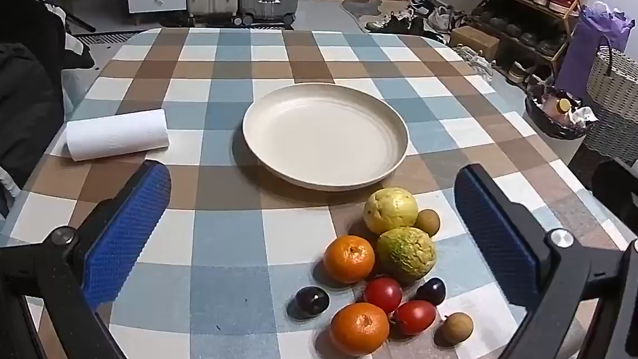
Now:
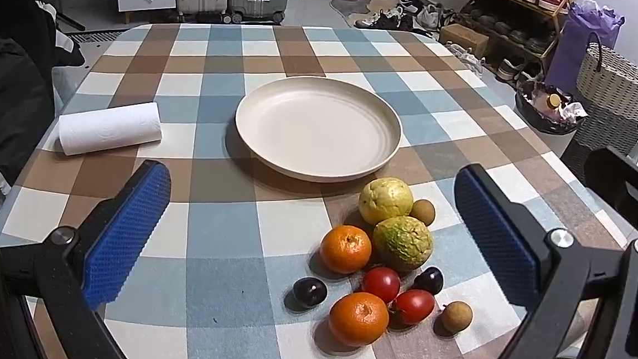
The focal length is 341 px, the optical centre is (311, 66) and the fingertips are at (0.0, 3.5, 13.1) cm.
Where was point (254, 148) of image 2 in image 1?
[261, 156]
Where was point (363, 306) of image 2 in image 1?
[363, 317]
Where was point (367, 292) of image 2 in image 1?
[368, 302]
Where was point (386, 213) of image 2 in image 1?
[390, 223]
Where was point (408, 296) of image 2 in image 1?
[410, 307]
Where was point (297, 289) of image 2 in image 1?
[299, 298]
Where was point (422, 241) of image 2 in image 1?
[425, 253]
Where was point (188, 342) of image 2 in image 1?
[191, 348]
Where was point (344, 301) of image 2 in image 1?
[345, 311]
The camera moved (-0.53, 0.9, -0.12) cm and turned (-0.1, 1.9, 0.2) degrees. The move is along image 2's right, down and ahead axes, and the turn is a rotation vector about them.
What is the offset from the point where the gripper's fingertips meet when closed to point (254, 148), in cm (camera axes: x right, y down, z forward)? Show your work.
Same point in image 1: (261, 156)
Lens distortion: small
With the camera's turn undone = (261, 156) rotated by (0.1, -1.9, -0.2) degrees = (250, 156)
Disparity in y = 156 - 148 = 8 px, too small to triangulate
Estimated depth ≈ 36.8 cm
Right of the camera ≈ -6.3 cm
Down from the camera ≈ 9.1 cm
From the fingertips = (right, down, depth) - fingertips = (-6.3, 9.1, 36.8) - (0.0, 3.5, 13.1) = (-6.3, 5.6, 23.7) cm
If I closed now, would that point be between the fingertips? no
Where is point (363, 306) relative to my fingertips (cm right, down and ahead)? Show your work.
Same point in image 1: (363, 317)
Lens distortion: too large to triangulate
Estimated depth ≈ 20.4 cm
Right of the camera ≈ 3.8 cm
Down from the camera ≈ 17.7 cm
From the fingertips = (right, down, depth) - fingertips = (3.8, 17.7, 20.4) - (0.0, 3.5, 13.1) = (3.8, 14.2, 7.3) cm
If I closed now, would that point be between the fingertips? no
